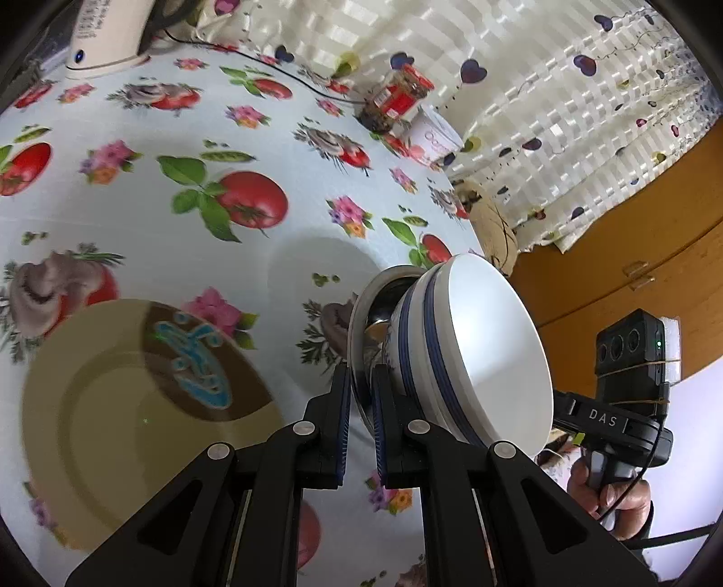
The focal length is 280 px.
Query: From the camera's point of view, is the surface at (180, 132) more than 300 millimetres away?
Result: No
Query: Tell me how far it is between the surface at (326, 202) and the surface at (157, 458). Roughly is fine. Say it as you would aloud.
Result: Two hundred fifty-four millimetres
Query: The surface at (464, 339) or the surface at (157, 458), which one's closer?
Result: The surface at (157, 458)
